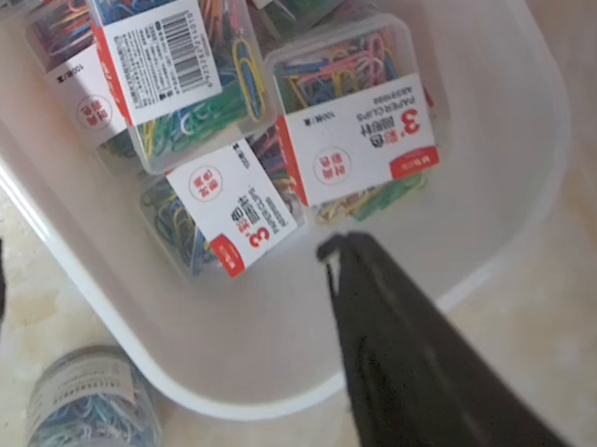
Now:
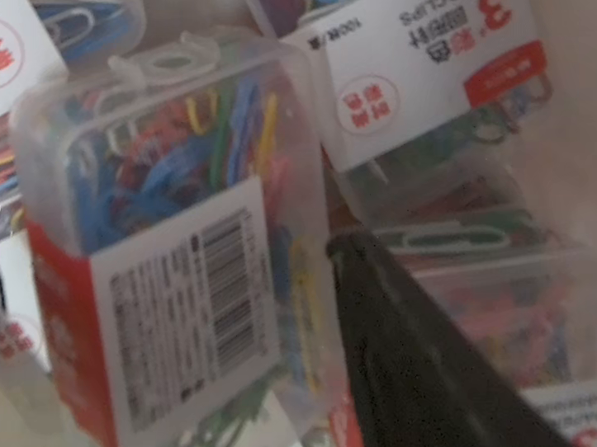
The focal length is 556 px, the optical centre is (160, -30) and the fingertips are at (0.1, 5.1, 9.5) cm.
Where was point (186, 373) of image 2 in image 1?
[161, 86]
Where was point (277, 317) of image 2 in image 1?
[217, 69]
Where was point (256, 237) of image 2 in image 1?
[197, 26]
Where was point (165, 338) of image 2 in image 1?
[146, 68]
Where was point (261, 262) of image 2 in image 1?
[202, 39]
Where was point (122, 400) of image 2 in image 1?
[127, 93]
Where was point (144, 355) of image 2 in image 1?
[135, 74]
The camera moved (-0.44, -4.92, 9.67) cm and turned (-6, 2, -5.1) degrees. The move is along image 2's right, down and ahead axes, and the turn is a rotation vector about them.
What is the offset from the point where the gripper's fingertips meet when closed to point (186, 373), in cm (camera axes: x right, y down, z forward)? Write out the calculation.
Match in image 1: (161, 86)
Lens distortion: small
Corrected for the turn = (161, 86) rotated by (6, -2, 5.1) degrees = (134, 25)
Disparity in y = 25 − 373 = -348 px
Pixels from centre = 25 − (-30) = 55 px
Depth = (focal length × move down − pixels from centre × move ahead) ÷ disparity = (556 × (-4.92) − 55 × 9.67) ÷ (-348) = (-2735.52 − 531.85) ÷ (-348) = -3267.37 ÷ (-348) = 9.4 cm
Right of the camera ≈ 0.4 cm
Down from the camera ≈ 6.4 cm
Offset = (right, down, depth) − fingertips = (0.4, 6.4, 9.4) − (0.1, 5.1, 9.5) = (0.3, 1.3, -0.1) cm
Between the fingers? maybe
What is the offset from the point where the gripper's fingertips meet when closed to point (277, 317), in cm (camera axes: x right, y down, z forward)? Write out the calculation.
Match in image 1: (217, 69)
Lens distortion: small
Corrected for the turn = (217, 69) rotated by (6, -2, 5.1) degrees = (191, 13)
Disparity in y = 13 − 317 = -304 px
Pixels from centre = 13 − (-30) = 43 px
Depth = (focal length × move down − pixels from centre × move ahead) ÷ disparity = (556 × (-4.92) − 43 × 9.67) ÷ (-304) = (-2735.52 − 415.81) ÷ (-304) = -3151.33 ÷ (-304) = 10.4 cm
Right of the camera ≈ 2.2 cm
Down from the camera ≈ 6.1 cm
Offset = (right, down, depth) − fingertips = (2.2, 6.1, 10.4) − (0.1, 5.1, 9.5) = (2.1, 1.0, 0.9) cm
Between the fingers? maybe
